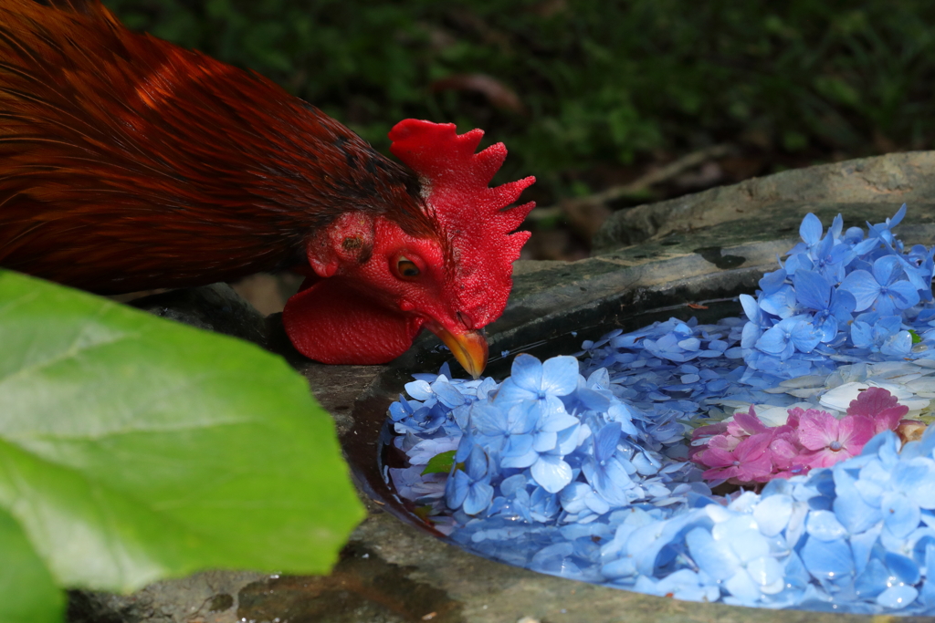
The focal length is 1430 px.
**The pink hydrangea flower at (792, 440): how long? No need to be exact.**
about 90 millimeters

